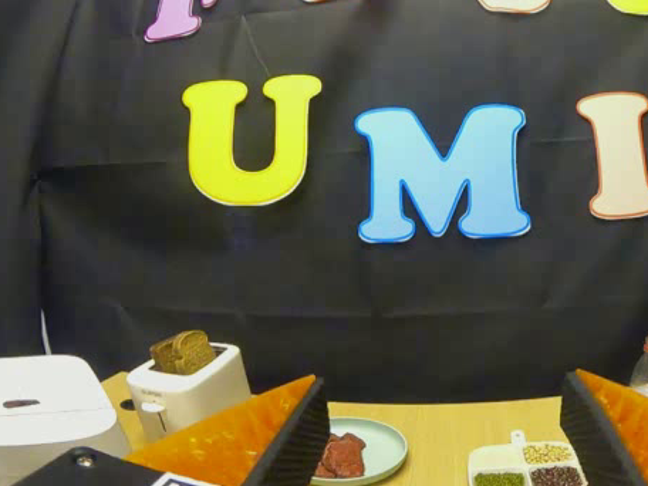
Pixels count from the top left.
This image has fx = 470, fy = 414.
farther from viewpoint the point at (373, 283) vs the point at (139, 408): The point at (373, 283)
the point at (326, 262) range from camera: 96 cm
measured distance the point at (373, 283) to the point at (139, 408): 54 cm
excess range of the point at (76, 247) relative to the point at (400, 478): 55 cm
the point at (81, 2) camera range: 113 cm
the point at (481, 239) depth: 88 cm
